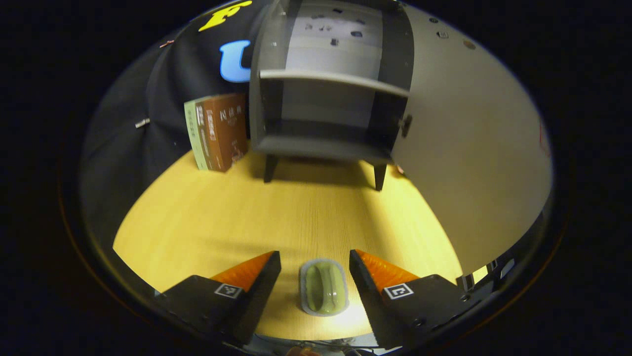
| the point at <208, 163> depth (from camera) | 17.5 in |
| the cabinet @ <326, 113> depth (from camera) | 22.4 in |
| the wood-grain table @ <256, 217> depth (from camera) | 13.1 in |
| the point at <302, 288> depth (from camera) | 8.0 in |
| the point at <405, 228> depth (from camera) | 13.1 in |
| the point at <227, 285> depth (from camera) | 2.7 in |
